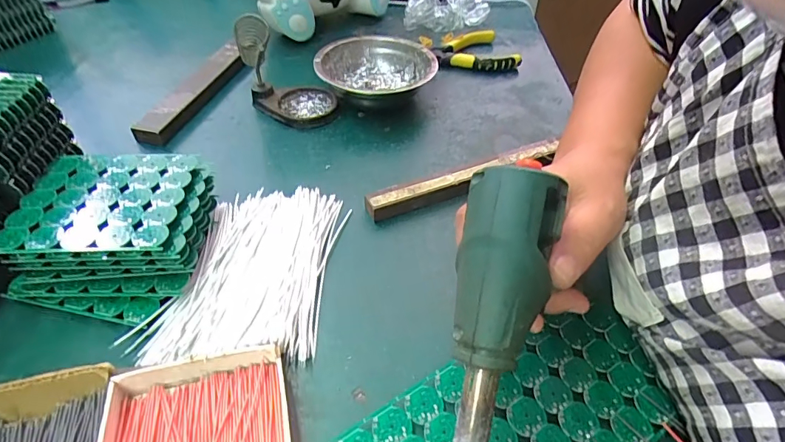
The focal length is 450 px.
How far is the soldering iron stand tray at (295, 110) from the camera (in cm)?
45.5
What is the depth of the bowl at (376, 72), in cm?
47.2
